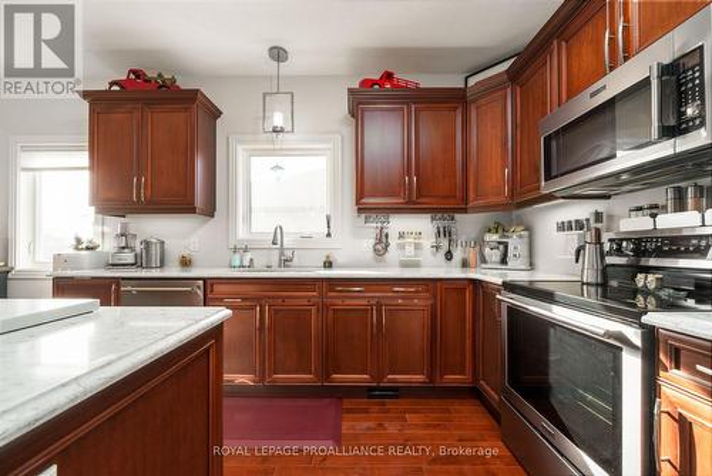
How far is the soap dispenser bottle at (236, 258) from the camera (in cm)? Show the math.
Endpoints: (235, 245), (235, 268)
Real size ~ 19.7 cm
Size in the image = 268 - 245 = 23 px
Focal length ~ 390 px
Distance = focal length * real size / size in the image = 390 * 19.7 / 23 = 334.0 cm
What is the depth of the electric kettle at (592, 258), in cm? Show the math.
Endpoints: (591, 226), (591, 284)
Real size ~ 28.8 cm
Size in the image = 284 - 226 = 58 px
Distance = focal length * real size / size in the image = 390 * 28.8 / 58 = 193.7 cm
